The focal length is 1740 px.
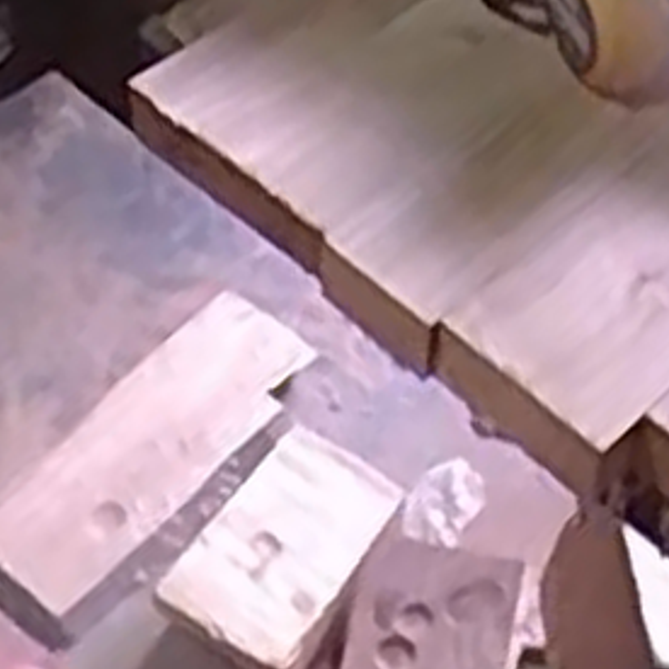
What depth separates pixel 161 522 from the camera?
4.521ft

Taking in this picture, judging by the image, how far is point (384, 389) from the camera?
1448 millimetres

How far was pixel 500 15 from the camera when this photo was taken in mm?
710

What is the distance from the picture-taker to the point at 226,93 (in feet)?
2.211

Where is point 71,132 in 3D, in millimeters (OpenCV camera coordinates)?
(-247, -191, 1652)

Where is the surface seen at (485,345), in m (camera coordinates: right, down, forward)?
(0.052, 0.004, 0.594)

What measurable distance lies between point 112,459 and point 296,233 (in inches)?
31.68

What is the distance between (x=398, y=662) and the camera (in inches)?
49.54

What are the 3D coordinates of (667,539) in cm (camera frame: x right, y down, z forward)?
(13.1, 8.0, 68.2)

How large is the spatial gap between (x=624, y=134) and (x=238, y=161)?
14.9 centimetres

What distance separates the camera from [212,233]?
62.44 inches

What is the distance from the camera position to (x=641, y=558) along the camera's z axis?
1.010 m

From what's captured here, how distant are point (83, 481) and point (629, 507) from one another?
2.578 feet

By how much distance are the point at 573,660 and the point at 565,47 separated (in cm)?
51.1

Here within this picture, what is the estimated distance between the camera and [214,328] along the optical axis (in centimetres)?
149.9

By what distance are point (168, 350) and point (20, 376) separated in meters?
0.124

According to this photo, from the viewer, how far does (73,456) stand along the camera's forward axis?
4.684 ft
